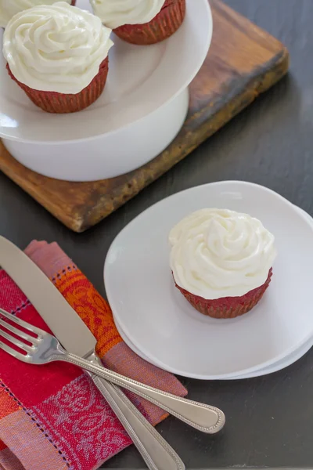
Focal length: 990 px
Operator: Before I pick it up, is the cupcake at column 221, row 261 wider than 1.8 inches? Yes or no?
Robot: Yes
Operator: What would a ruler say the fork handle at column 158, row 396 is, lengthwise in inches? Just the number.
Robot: 4.6
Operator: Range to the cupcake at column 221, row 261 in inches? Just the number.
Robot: 24.9
